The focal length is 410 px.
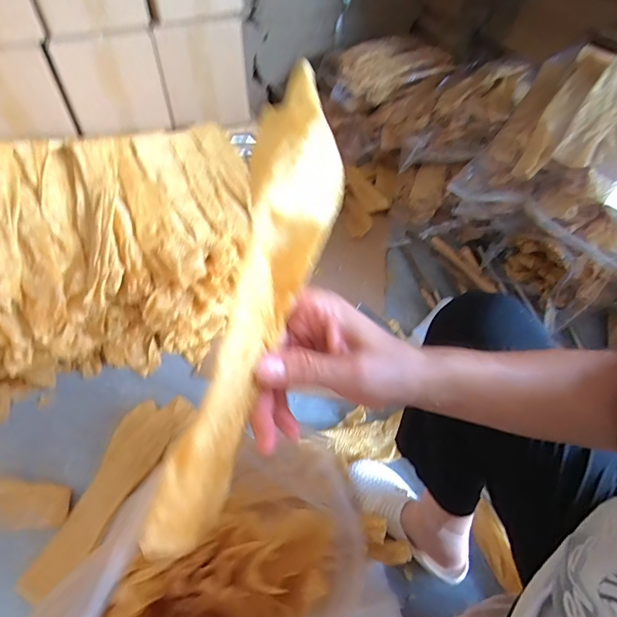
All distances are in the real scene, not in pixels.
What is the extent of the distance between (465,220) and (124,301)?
850 mm

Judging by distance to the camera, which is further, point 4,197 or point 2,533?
point 4,197

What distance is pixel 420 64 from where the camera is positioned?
1.419m

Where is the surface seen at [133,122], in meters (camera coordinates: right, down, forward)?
(-0.421, -0.448, 0.983)

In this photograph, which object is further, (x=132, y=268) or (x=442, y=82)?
(x=442, y=82)

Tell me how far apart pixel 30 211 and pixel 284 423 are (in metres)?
0.763

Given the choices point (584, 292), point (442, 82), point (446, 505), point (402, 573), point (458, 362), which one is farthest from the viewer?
point (442, 82)

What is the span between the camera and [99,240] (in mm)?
753

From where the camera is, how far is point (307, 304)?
23.4 centimetres

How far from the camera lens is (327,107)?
4.340 feet

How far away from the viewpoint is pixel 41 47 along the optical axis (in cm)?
81.7

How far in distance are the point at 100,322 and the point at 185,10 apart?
70.8 cm

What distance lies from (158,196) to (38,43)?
1.203 feet

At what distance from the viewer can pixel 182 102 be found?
1006 millimetres

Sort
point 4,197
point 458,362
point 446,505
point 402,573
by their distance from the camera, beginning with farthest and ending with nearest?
point 4,197, point 402,573, point 446,505, point 458,362

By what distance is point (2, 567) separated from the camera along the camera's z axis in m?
0.658

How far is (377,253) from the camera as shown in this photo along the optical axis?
119.9cm

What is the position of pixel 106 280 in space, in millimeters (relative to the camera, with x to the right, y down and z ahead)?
(-358, -50, 720)

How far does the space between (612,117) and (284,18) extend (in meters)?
1.062

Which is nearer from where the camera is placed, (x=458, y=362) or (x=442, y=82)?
(x=458, y=362)

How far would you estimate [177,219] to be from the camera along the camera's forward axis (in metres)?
0.841

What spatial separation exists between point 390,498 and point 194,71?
40.40 inches

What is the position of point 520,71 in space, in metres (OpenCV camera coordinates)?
(0.599, -0.671, 1.152)
